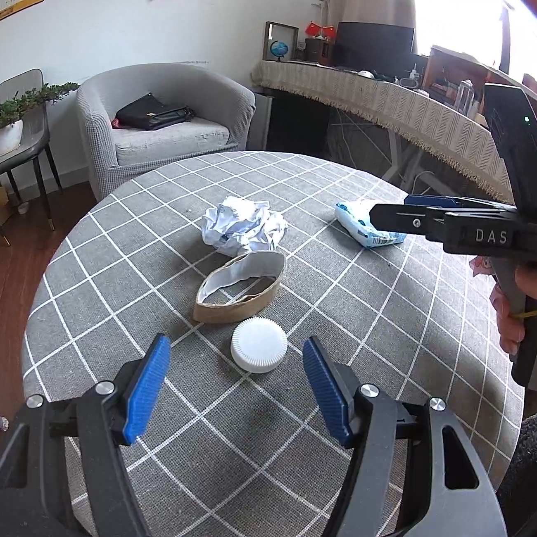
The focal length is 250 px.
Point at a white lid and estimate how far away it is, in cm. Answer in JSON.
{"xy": [258, 345], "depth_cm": 13.1}
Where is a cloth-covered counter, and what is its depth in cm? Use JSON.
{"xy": [381, 103], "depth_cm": 66.3}
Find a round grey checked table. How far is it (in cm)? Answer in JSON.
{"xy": [293, 440], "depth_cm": 10.4}
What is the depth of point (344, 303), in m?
0.17
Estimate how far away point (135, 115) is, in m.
0.93
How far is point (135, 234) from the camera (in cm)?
19.9
